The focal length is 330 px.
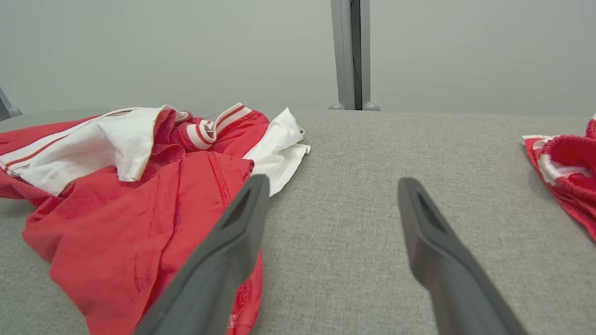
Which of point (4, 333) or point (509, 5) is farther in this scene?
point (509, 5)

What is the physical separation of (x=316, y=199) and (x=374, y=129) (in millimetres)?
137

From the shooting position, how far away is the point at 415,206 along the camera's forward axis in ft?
0.293

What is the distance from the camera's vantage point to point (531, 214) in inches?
8.31

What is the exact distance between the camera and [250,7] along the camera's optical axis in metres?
0.669

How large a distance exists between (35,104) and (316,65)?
33.48 inches

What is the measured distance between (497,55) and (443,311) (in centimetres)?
65.7

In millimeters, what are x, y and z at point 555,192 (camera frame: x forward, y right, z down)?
(221, 192, 19)

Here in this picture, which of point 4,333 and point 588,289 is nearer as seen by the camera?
point 588,289

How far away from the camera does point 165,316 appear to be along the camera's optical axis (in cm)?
6.4

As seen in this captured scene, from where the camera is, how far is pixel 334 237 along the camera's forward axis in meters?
0.222

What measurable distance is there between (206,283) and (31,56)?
3.671 feet

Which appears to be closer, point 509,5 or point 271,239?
point 271,239

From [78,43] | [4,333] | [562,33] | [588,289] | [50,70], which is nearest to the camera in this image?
[588,289]

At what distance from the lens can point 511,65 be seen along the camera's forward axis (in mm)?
573

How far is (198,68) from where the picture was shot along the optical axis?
779 millimetres

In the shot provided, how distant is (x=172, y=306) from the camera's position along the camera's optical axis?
65 millimetres

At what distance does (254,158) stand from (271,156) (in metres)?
0.014

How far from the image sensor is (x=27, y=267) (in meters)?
0.248

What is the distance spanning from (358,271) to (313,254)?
0.032 m

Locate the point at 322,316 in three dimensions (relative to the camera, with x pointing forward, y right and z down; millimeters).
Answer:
(177, 14, 81)

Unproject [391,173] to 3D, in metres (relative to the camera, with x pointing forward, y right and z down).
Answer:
(0.276, 0.081, 0.005)

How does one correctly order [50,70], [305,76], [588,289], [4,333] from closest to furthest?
[588,289] < [4,333] < [305,76] < [50,70]
